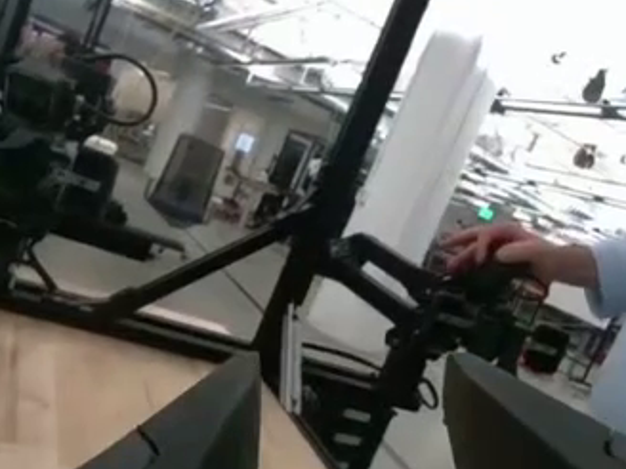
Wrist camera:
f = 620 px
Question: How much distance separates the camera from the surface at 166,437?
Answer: 0.07 m

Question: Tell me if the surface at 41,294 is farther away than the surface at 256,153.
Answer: no

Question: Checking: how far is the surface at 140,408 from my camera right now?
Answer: 0.46 m

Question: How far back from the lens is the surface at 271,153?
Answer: 4.22 m

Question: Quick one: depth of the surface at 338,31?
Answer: 4.52 m

